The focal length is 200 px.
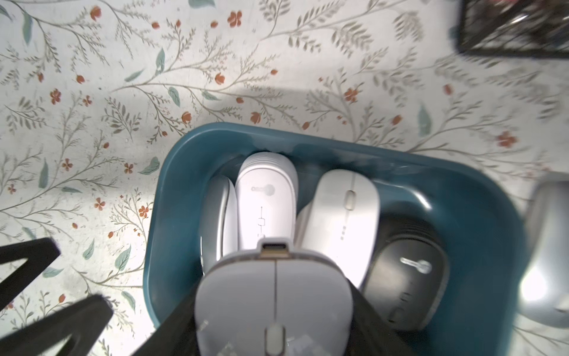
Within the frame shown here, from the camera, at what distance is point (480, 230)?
138mm

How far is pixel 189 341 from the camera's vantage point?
6.9 cm

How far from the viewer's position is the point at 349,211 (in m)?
0.165

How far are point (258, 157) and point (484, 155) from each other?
201mm

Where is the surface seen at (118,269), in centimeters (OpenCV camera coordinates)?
(-17.8, 10.0, 22.5)

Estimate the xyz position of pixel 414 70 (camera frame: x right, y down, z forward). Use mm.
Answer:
(128, -90, 184)

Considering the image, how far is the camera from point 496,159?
0.577 feet

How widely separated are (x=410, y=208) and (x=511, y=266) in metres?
0.068

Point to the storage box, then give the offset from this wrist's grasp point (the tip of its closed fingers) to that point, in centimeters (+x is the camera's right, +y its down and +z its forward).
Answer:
(461, 190), offset (12.8, -4.0, 4.3)

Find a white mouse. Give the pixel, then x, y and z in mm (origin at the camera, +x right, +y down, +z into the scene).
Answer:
[338, 216], at (52, 32, 164)

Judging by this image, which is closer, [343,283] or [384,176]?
[343,283]

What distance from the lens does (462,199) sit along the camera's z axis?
0.469 ft

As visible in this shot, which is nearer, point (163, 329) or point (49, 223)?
point (163, 329)

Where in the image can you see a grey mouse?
(271, 277)

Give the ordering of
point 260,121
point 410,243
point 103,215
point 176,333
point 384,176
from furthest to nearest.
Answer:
1. point 103,215
2. point 260,121
3. point 384,176
4. point 410,243
5. point 176,333

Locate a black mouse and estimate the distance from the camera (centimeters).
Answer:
(406,271), 15.5 centimeters

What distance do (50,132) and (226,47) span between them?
23.1cm

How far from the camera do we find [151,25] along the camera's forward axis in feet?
0.717

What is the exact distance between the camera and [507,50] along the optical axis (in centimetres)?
17.0

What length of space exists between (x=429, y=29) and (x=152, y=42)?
0.916 ft

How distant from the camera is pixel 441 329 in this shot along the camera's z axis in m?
0.159
